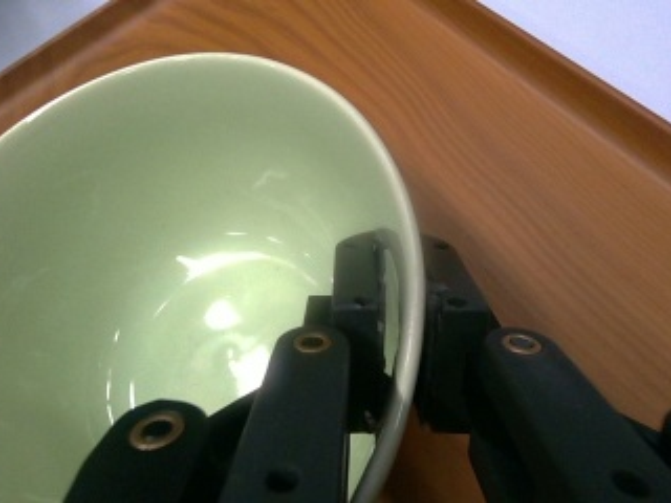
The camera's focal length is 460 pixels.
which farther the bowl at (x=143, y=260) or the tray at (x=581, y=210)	bowl
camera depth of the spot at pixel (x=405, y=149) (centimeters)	16
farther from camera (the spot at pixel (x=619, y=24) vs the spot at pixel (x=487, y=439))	spot at pixel (x=619, y=24)
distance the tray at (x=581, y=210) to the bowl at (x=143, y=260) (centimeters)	14
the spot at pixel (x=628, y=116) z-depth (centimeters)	14
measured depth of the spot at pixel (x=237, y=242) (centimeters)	16
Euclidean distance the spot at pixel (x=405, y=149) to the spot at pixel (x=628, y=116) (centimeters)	7
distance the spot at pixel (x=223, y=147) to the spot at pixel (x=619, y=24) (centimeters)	15
